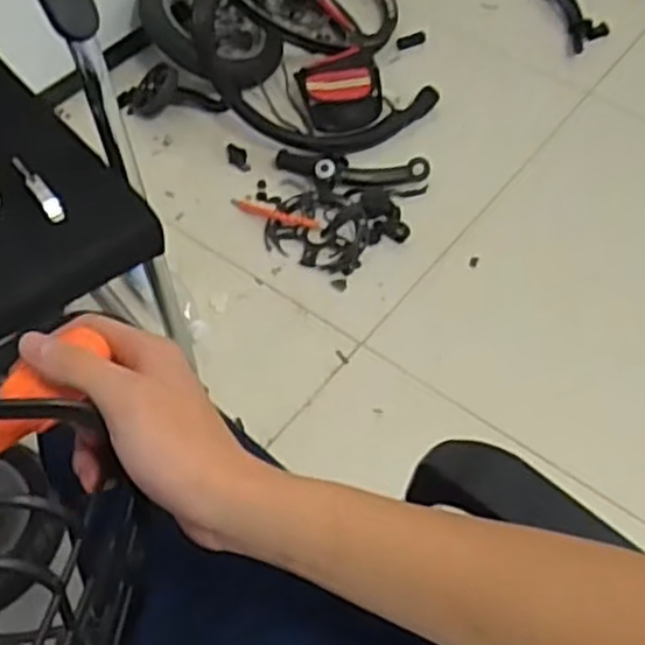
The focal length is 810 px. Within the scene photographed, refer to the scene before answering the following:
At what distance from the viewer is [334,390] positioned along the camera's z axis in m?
1.231

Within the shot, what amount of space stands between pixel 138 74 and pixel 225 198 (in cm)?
39.2

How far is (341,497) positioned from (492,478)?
13.5 cm

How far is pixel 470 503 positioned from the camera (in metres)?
0.456

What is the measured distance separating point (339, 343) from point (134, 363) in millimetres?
905

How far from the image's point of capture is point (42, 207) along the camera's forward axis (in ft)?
2.569

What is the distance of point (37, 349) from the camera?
360 millimetres

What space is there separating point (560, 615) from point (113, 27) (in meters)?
1.487

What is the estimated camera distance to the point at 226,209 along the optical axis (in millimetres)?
1433

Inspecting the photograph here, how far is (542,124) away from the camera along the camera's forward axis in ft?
5.056

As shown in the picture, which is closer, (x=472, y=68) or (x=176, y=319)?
(x=176, y=319)

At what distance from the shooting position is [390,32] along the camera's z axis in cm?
169.9

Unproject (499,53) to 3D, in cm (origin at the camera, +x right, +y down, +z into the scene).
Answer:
(35.7, -54.2, 168.0)

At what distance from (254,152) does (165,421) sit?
1.223m

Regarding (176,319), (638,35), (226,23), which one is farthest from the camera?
(638,35)

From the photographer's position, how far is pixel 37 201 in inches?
30.86

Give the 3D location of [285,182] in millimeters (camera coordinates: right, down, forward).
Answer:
(-67, -249, 1463)

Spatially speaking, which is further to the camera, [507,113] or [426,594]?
[507,113]

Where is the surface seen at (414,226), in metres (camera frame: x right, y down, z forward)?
(0.163, -0.169, 1.460)

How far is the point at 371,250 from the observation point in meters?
1.383

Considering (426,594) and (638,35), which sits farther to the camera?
(638,35)

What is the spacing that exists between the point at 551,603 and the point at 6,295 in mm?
587

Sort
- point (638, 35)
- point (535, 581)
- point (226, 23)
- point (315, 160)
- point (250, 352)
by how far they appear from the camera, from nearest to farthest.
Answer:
point (535, 581) → point (250, 352) → point (315, 160) → point (226, 23) → point (638, 35)
